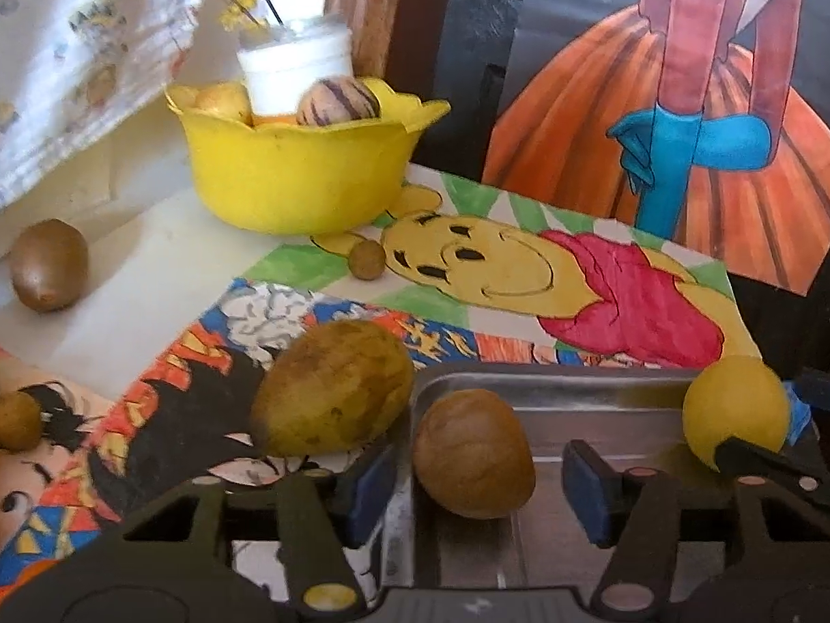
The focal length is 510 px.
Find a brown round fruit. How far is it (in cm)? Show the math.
Pixel: (472, 452)
Opposite edges: (450, 394), (491, 518)
Apparent span = √((491 − 450)² + (518 − 394)²) = 131 px
True span ≈ 4.8 cm
Distance from the camera = focal length × true span ÷ apparent span = 510 × 4.8 ÷ 131 = 18.7 cm
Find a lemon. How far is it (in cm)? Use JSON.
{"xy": [738, 397], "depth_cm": 20.6}
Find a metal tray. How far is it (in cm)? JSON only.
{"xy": [624, 412], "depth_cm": 25.7}
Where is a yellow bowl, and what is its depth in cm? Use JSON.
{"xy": [267, 178], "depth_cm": 29.3}
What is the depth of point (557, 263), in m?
0.41
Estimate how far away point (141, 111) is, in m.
0.30
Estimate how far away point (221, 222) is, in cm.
34.9
